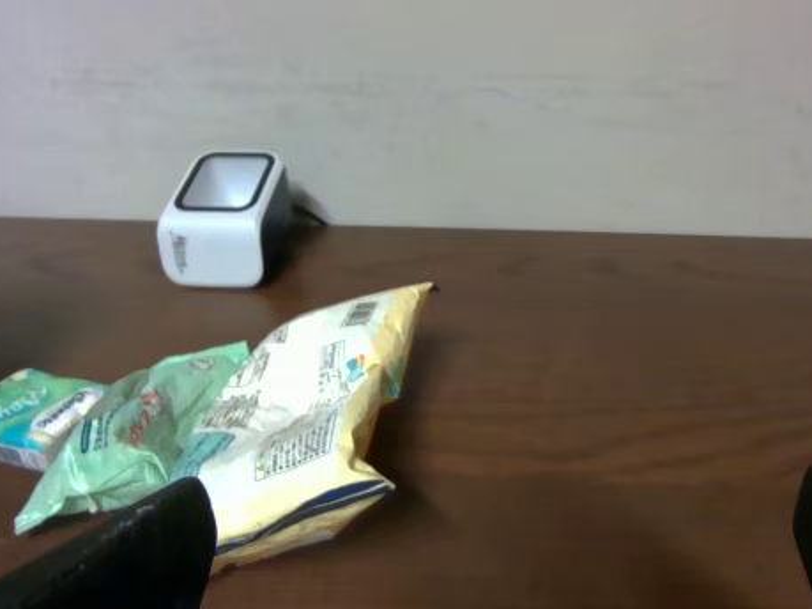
Operator: Is the green pouch at pixel (114,462) positioned to the left or right of the gripper in this frame?
Robot: left
Operator: Along the approach direction, how far is the small teal pack at pixel (11,425) past the fingertips, in mm? A rough figure will do. Number only.
Robot: 180
Operator: How far must you still advance to be level with the green pouch at pixel (114,462), in mm? A rough figure will do. Number only.
Robot: 147
Operator: If I wanted my jaws lined up with the small teal pack at pixel (11,425), how far would I slide sideways, in mm? A rough figure will do. Number only. Count right as positive.
Robot: -260
